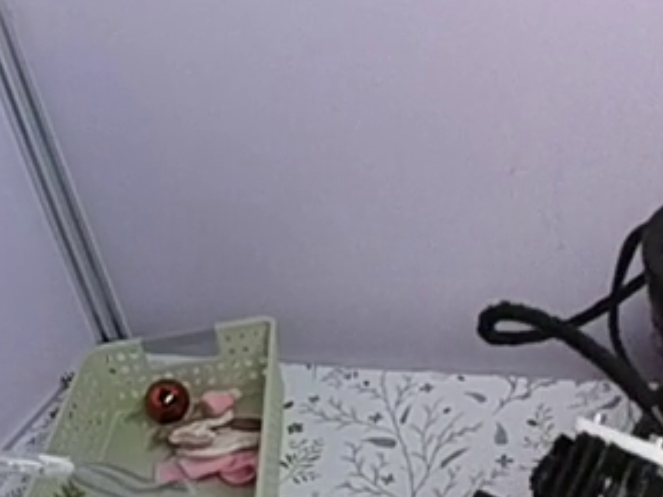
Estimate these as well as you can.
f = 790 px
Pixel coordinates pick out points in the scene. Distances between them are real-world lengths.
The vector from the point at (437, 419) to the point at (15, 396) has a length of 19 inches.
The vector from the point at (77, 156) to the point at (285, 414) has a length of 16 inches.
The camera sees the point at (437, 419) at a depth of 28 inches.
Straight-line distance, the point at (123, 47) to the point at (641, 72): 20 inches.
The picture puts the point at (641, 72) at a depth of 25 inches.
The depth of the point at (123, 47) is 32 inches.
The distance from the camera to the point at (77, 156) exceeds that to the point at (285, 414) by 5 inches.
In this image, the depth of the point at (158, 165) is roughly 34 inches.
